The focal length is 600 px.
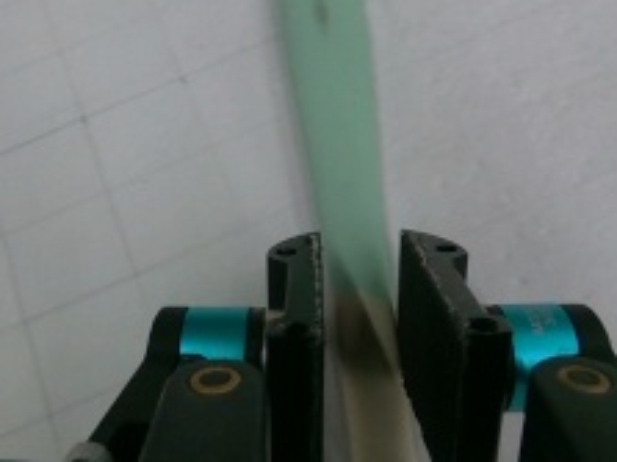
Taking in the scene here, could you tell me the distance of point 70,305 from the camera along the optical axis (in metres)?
0.118

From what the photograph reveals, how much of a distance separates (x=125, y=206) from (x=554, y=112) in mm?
90

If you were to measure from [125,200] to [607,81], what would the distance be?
10.2cm

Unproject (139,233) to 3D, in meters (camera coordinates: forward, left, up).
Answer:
(0.122, 0.034, -0.001)

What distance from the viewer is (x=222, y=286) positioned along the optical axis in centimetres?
11.7

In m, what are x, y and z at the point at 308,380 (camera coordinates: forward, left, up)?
(0.072, 0.000, -0.018)

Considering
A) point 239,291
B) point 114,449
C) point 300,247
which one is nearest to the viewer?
point 114,449

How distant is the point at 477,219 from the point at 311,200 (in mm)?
33

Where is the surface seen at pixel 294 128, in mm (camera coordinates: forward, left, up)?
(128, 3, 21)

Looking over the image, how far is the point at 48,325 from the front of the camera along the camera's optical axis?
117 millimetres

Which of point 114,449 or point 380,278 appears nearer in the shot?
point 114,449

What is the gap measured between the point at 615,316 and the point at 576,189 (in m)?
0.026

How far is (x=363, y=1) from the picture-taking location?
138 mm

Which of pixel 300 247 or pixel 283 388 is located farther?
pixel 300 247

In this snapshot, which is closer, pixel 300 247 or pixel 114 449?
pixel 114 449

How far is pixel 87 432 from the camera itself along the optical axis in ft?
0.357

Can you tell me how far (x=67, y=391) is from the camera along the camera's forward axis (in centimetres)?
11.2

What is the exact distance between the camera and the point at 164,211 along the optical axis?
0.405ft

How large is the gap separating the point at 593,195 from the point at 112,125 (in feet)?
0.329

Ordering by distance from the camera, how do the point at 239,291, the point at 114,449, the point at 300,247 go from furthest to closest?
the point at 239,291 → the point at 300,247 → the point at 114,449

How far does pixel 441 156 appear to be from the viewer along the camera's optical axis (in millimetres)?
123

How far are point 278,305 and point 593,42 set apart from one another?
0.092 m

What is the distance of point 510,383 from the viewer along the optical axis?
0.236 feet
